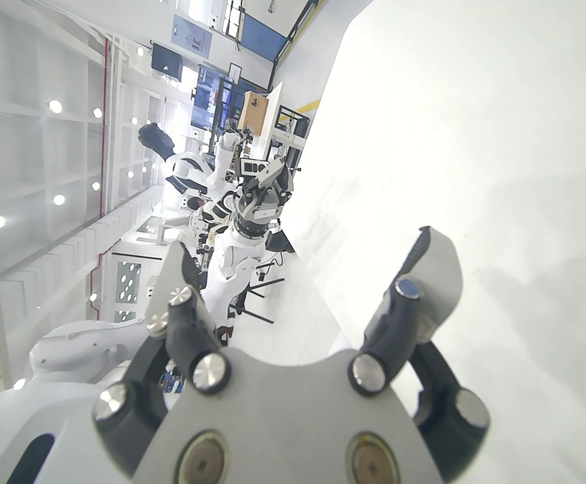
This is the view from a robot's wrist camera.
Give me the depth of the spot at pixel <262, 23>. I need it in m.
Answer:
Close to 3.348 m.
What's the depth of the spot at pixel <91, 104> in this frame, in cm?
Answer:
That's 375.3 cm.
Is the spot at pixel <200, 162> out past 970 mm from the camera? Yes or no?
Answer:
Yes.
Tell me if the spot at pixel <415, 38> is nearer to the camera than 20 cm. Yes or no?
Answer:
No.
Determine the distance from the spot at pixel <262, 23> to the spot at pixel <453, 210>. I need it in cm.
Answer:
About 465.4 cm.
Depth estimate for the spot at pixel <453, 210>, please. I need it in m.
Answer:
Looks like 0.216 m.
